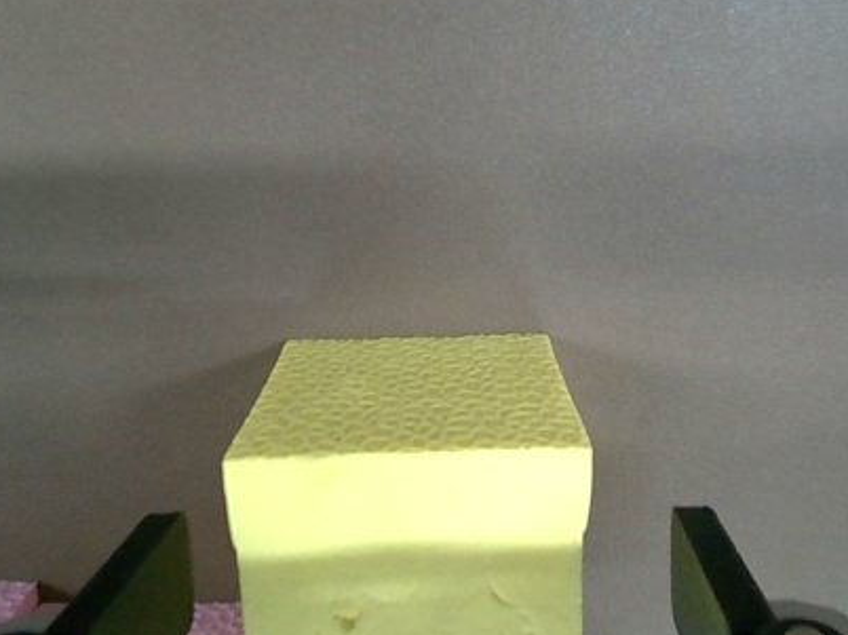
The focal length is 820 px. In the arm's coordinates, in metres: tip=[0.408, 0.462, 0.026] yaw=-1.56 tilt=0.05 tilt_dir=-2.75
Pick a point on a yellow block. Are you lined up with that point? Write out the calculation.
Yellow block: pixel (412, 551)
Spot straight below the gripper: (431, 524)
Gap right in the image: about -0.001 m
Gap up in the image: about 0.013 m (as if seen from straight overhead; perspective puts the point's pixel below the landing spot)
Image right, in the arm's axes = (cos(yaw), sin(yaw)) = (cos(-1.56), sin(-1.56)) = (0.011, -1.000)
Image up, in the arm's axes = (-sin(yaw), cos(yaw)) = (1.000, 0.011)
Move = gap right * image right + gap up * image up = -0.001 * (0.011, -1.000) + 0.013 * (1.000, 0.011) = (0.013, 0.001) m
New position = tip + move = (0.408, 0.462) + (0.013, 0.001) = (0.421, 0.463) m
Length of the move = sqrt(0.013^2 + 0.001^2) = 0.013 m
Lined up (within 0.02 m)? 0.013 < 0.02, so yes
